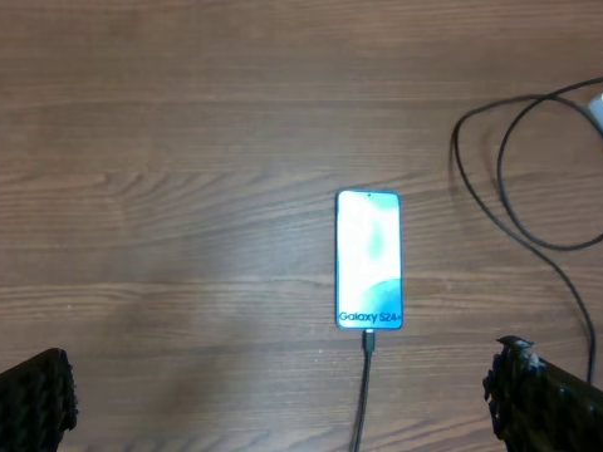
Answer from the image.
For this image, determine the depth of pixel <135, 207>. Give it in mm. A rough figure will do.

438

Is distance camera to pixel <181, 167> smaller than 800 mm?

yes

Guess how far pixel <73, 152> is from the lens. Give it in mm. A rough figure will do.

436

